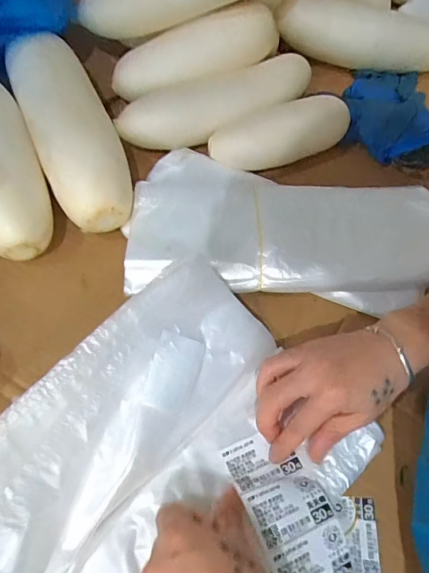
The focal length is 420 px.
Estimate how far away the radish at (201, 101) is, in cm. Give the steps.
Opposite edges: (118, 135), (310, 81)
Actual size ≈ 22.4 cm
Size in the image = √((310 - 118)² + (135 - 81)²) = 199 px
Distance from the camera = focal length · actual size / size in the image = 420 · 22.4 / 199 = 47.3 cm
